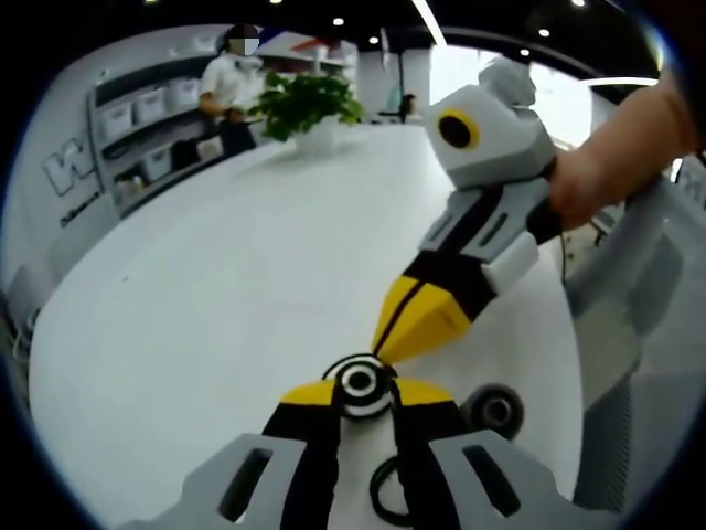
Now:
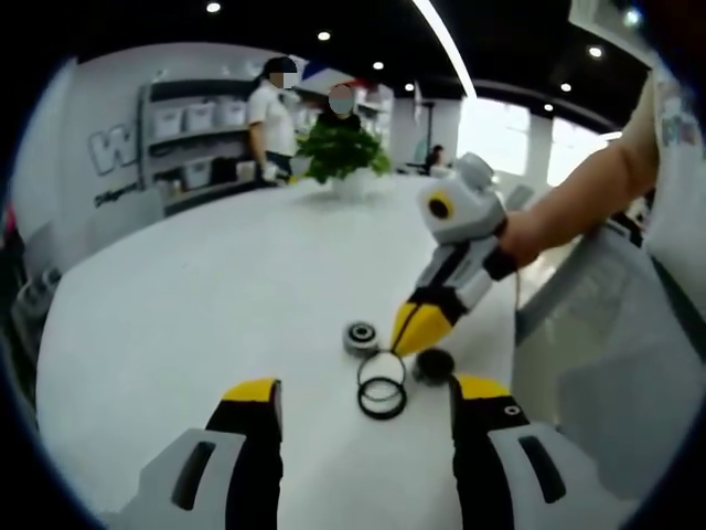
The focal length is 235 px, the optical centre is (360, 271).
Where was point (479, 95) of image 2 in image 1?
[449, 43]
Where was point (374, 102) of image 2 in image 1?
[337, 58]
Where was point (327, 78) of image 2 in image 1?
[285, 41]
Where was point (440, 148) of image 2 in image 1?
[413, 97]
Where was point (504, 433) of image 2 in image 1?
on the gripper
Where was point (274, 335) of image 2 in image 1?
[220, 385]
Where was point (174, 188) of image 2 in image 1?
[136, 184]
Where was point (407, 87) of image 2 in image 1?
[371, 40]
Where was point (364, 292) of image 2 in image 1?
[350, 283]
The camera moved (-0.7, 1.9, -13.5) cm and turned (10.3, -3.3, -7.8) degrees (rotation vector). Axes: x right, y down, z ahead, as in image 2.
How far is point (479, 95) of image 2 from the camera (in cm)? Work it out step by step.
In image 1: (449, 43)
Lens distortion: too large to triangulate
Estimated depth ≈ 352.8 cm
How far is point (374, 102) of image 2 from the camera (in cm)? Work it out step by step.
In image 1: (337, 58)
Lens distortion: too large to triangulate
Estimated depth ≈ 339.6 cm
